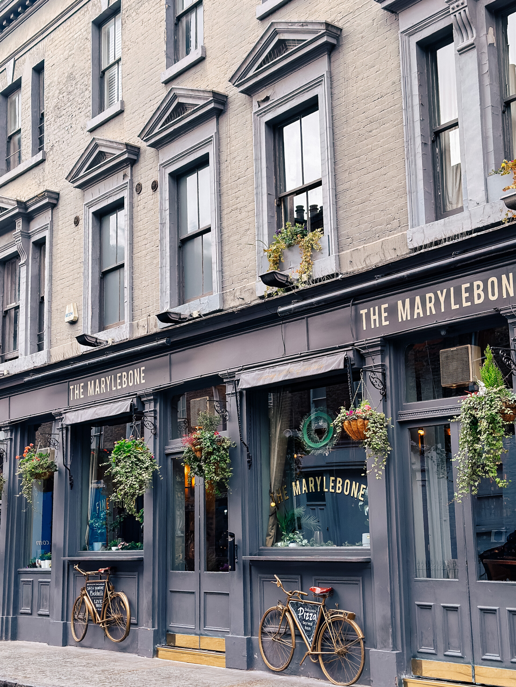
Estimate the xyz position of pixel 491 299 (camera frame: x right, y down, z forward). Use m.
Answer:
(2.55, -0.48, 8.66)

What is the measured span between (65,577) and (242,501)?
482cm

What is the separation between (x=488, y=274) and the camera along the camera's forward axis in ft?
28.6

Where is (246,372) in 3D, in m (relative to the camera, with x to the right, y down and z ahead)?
(-0.17, 0.41, 11.45)

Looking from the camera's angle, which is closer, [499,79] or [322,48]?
[499,79]

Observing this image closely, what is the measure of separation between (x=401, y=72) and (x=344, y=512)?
5.66 metres

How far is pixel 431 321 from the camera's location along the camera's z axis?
9219 millimetres

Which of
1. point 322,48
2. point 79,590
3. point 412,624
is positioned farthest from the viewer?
point 79,590

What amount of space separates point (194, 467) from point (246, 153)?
15.8 feet

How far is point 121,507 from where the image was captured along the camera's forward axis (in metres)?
13.9

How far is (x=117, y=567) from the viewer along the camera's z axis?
523 inches

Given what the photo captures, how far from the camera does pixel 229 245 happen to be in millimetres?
12227

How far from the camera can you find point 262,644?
34.7 ft

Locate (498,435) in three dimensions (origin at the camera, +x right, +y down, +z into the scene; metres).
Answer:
(2.46, 0.94, 8.12)

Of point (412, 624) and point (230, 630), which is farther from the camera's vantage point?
point (230, 630)

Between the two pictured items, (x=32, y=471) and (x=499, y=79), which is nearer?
(x=499, y=79)

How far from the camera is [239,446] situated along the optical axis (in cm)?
1155

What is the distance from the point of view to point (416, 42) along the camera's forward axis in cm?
982

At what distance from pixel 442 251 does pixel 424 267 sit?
0.27 m

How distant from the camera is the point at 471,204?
356 inches

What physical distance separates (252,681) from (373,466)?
3.12m

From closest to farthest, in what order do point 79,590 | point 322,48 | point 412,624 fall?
point 412,624 < point 322,48 < point 79,590

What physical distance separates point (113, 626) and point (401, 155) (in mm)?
8794
